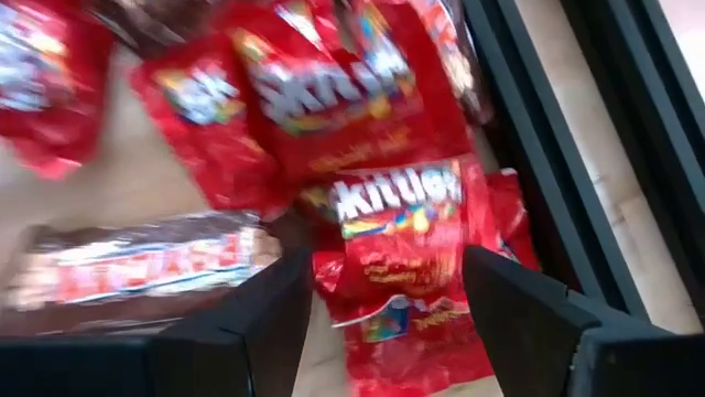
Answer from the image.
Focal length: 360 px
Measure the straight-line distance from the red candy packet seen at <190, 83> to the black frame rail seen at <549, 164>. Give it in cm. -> Roughly 13.0 centimeters
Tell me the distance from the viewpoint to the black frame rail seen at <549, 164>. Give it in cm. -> Roughly 12.7 centimeters
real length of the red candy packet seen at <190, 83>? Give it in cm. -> Roughly 6.2 centimeters
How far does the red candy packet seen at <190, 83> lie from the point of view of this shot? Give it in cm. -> Roughly 12.5 centimeters
